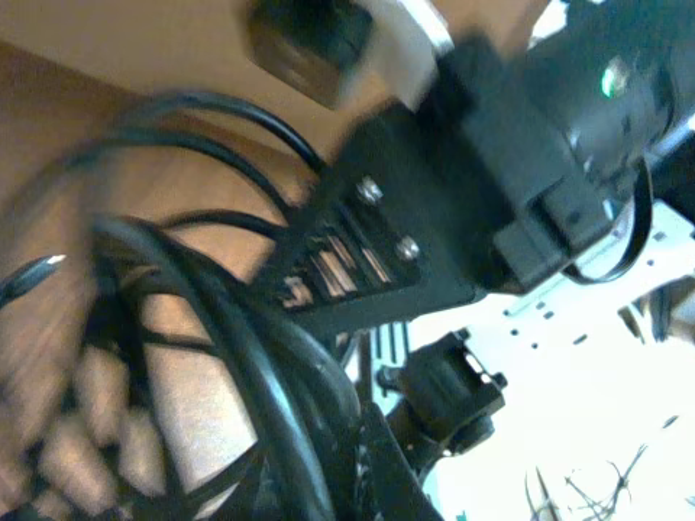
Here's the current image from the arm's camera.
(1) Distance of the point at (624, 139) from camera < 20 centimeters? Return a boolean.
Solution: True
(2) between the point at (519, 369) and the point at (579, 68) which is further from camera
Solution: The point at (519, 369)
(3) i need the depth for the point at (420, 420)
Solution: 41.3 centimeters
